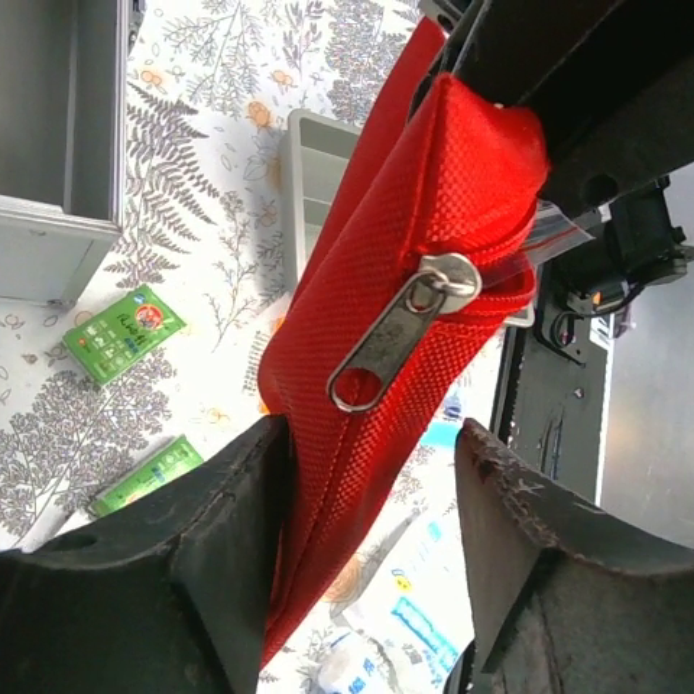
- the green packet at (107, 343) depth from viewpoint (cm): 35.3
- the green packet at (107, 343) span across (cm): 3.3
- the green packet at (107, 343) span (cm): 5.8
